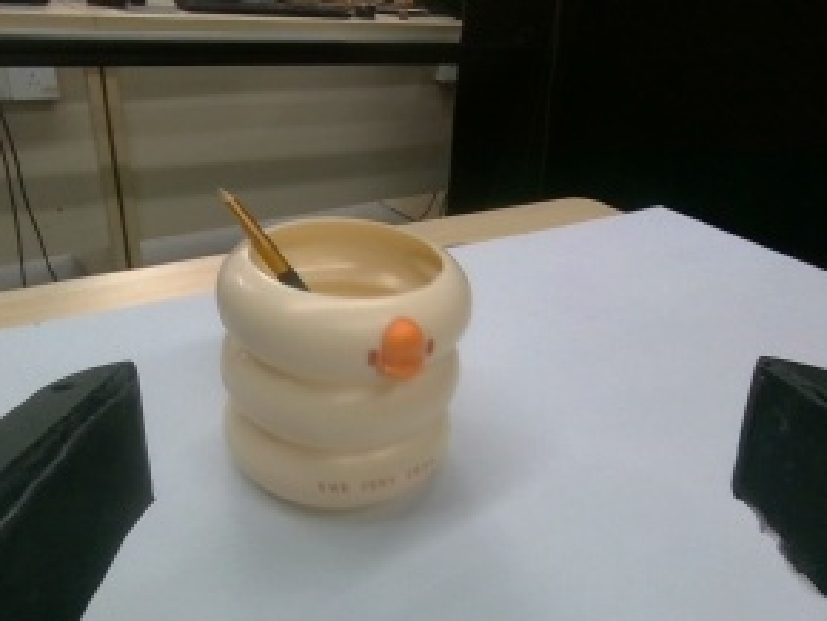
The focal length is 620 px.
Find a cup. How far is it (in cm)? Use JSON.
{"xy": [343, 363], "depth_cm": 21.7}
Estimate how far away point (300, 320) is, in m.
0.21
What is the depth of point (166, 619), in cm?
21.4
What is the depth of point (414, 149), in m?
1.91
